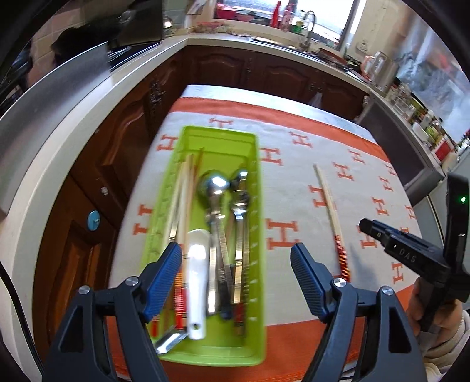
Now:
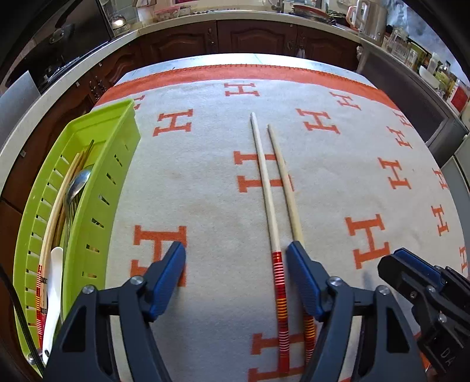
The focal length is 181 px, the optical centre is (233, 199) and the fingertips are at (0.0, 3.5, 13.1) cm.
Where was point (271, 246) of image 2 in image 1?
[334, 233]
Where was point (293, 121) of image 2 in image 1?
[331, 170]
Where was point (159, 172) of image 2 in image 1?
[272, 189]
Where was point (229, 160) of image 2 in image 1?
[308, 190]
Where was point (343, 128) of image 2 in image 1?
[355, 177]
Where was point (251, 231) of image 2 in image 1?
[323, 225]
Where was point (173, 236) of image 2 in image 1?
[290, 225]
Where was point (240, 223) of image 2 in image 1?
[318, 221]
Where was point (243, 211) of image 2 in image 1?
[318, 216]
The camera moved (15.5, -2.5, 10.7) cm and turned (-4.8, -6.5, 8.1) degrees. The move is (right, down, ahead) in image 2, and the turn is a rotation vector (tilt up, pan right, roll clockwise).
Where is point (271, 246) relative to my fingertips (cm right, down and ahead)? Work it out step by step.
Same point in image 1: (334, 233)
Lens distortion: too large to triangulate
Depth by eye ≈ 12.3 cm
Right of the camera ≈ 2.7 cm
Down from the camera ≈ 3.4 cm
From the fingertips = (right, down, depth) − fingertips = (2.7, 3.4, 12.3) − (0.0, 3.5, 13.1) = (2.7, -0.1, -0.8) cm
If I closed now, would that point be between the fingertips? maybe
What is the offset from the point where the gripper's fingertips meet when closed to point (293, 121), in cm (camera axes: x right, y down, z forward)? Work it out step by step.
Same point in image 1: (331, 170)
Lens distortion: too large to triangulate
Depth by eye ≈ 18.8 cm
Right of the camera ≈ 6.9 cm
Down from the camera ≈ -9.0 cm
From the fingertips = (right, down, depth) − fingertips = (6.9, -9.0, 18.8) − (0.0, 3.5, 13.1) = (6.9, -12.5, 5.7) cm
If I closed now, would that point be between the fingertips? no
